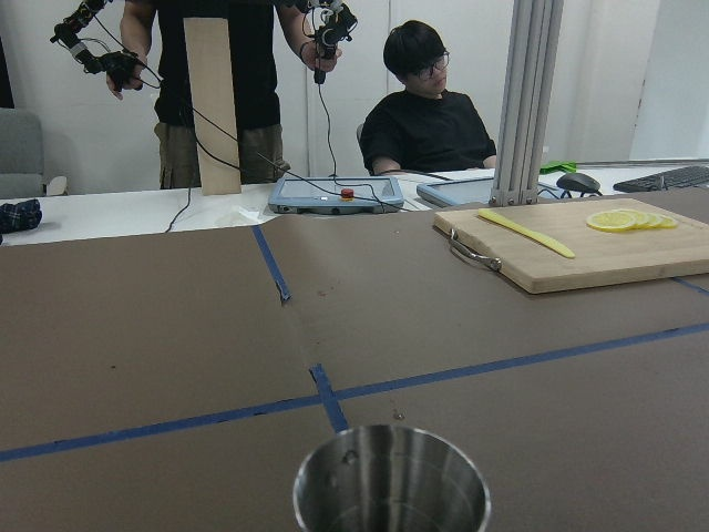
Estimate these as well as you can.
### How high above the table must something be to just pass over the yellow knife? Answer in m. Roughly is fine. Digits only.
0.03

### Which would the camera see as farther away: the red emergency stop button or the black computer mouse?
black computer mouse

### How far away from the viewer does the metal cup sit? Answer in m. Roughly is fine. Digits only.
0.15

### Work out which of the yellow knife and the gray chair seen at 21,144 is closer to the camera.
yellow knife

